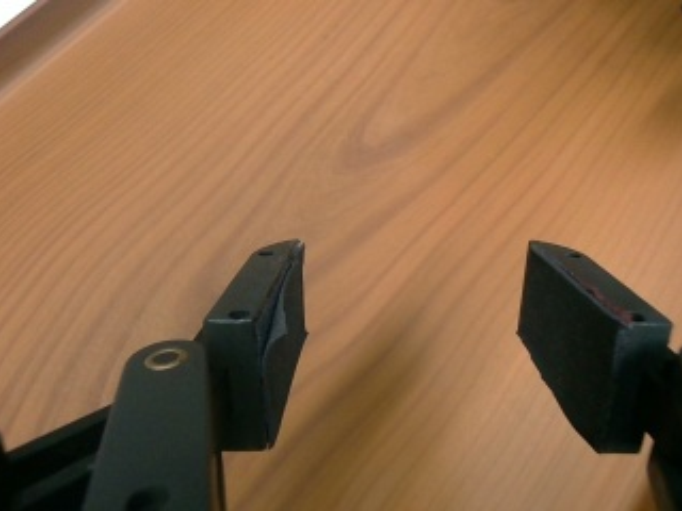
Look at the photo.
Q1. How much distance lies between pixel (465, 416) and the tray at (450, 137), point to point? In cm, please. Just the number.
A1. 9.8

Q2. How much distance lies between pixel (672, 20) and pixel (582, 24), point to point? In cm, please. Just the number.
A2. 4.0

Q3. How much distance lies between pixel (354, 218) and pixel (184, 211), point to point? In cm, please. Just the number.
A3. 5.8

Q4. How much distance lies between pixel (587, 130) and pixel (33, 294), point to point? In cm, please. Just the number.
A4. 20.1

Q5. Is the tray at (450, 137) less than 28 centimetres from the camera?
A5. yes

